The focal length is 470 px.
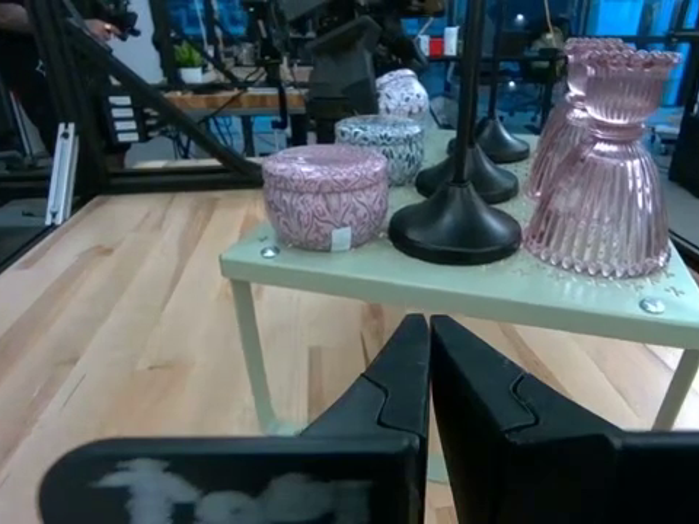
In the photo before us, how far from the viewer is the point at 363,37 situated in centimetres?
38.2

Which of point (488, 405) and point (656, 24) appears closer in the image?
point (488, 405)

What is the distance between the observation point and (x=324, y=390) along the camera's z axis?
0.346m

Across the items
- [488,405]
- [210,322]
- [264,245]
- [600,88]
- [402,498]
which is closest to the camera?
[402,498]

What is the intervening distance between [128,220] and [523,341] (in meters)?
0.517

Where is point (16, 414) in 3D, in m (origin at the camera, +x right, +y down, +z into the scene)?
(-0.223, 0.103, 0.340)

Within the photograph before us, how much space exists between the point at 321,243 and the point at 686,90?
14.404 ft

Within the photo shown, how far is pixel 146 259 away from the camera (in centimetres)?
54.2

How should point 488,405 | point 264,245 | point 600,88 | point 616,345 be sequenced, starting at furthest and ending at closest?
point 616,345, point 264,245, point 600,88, point 488,405

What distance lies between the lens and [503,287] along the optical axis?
19.9 cm

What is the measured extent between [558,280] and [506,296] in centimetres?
2.9

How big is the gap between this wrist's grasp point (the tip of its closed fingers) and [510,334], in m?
0.308

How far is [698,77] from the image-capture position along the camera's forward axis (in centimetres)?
332.0

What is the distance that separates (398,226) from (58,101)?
0.626 metres

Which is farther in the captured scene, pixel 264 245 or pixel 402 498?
pixel 264 245

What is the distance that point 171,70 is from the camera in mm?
1818

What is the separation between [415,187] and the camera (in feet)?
0.992

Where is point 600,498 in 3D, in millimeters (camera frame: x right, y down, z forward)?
(21, 20, 38)

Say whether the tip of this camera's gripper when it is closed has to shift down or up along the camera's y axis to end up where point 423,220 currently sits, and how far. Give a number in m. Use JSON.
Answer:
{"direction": "up", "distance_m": 0.039}

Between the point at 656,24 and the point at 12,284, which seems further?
the point at 656,24

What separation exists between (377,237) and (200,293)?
0.280 metres

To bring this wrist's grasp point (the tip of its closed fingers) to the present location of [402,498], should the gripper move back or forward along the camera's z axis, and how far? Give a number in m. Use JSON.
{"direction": "back", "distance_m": 0.072}

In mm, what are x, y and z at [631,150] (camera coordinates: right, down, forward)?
(124, -49, 199)

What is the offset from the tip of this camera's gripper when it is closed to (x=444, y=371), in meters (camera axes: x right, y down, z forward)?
(-0.003, 0.002, -0.022)

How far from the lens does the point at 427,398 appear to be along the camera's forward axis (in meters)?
0.069

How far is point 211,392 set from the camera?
0.350 m

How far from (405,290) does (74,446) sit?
0.245m
